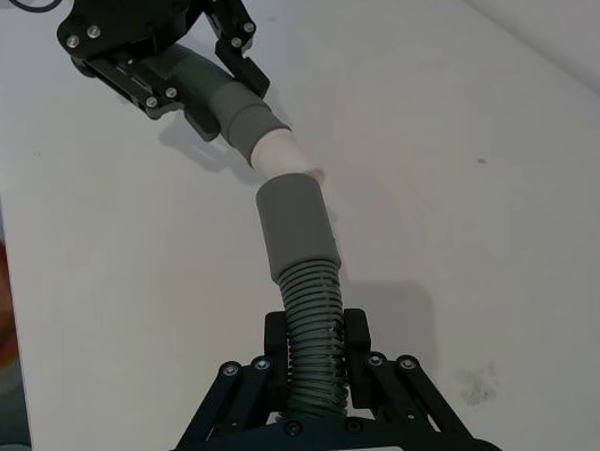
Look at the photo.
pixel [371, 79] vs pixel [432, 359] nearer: pixel [432, 359]
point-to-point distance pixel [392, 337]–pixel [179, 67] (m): 0.178
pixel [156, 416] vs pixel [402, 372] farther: pixel [156, 416]
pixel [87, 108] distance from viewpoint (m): 0.340
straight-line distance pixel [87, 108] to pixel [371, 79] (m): 0.232
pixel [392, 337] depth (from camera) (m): 0.244
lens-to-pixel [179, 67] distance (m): 0.217
